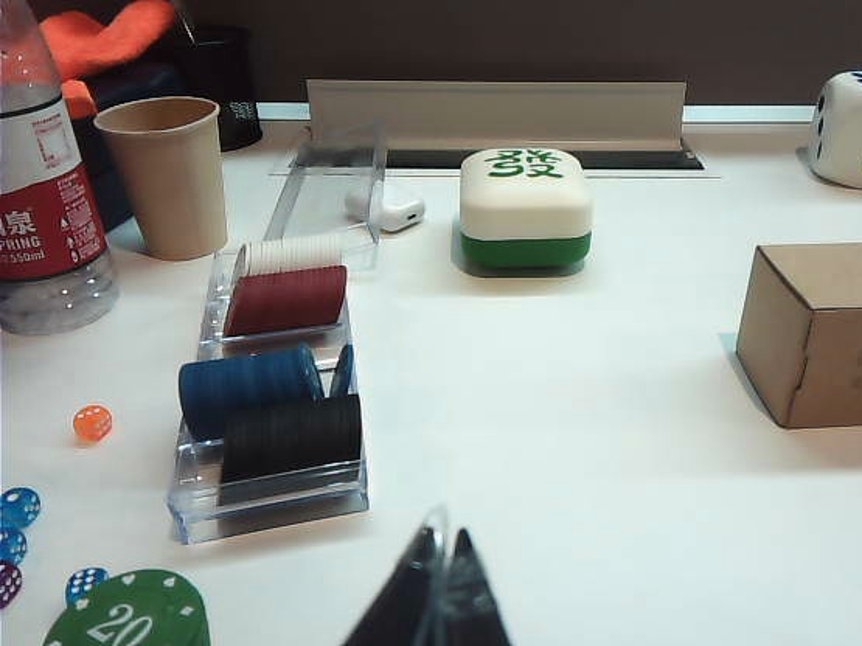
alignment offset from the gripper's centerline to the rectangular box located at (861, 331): 6.4 inches right, then 3.7 inches down
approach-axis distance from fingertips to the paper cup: 14.0 inches
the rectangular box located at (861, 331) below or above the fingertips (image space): above
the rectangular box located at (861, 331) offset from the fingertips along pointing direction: 7.9 inches
